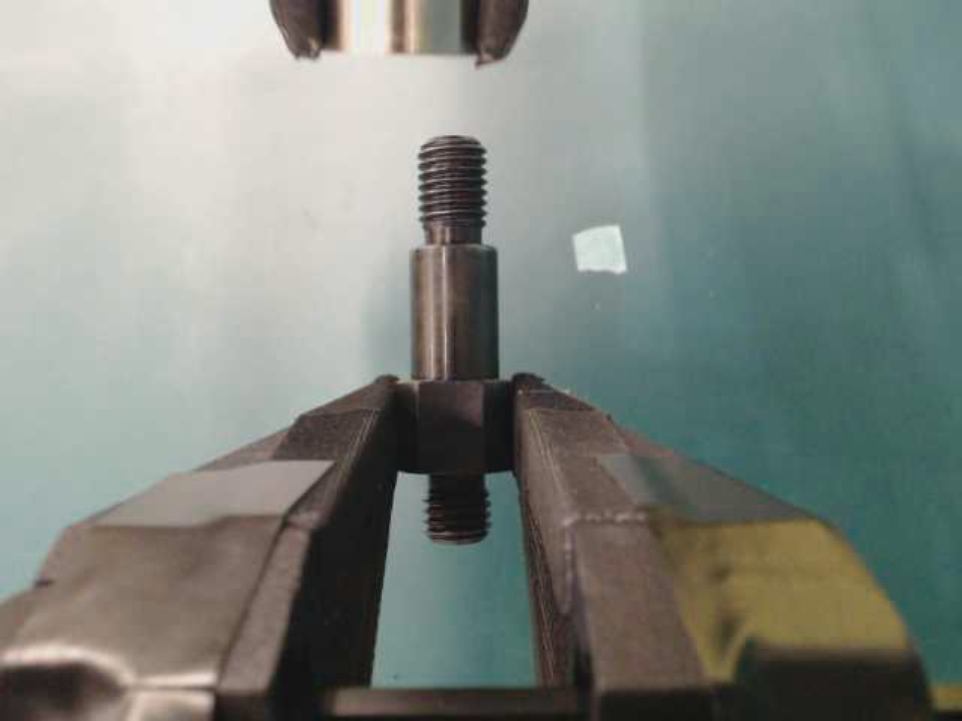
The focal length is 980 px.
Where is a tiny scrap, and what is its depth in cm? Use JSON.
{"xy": [600, 248], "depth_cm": 25.3}
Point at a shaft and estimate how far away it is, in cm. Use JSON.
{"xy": [453, 316], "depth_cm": 15.3}
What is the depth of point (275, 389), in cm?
25.1
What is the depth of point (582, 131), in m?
0.267
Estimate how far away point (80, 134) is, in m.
0.291
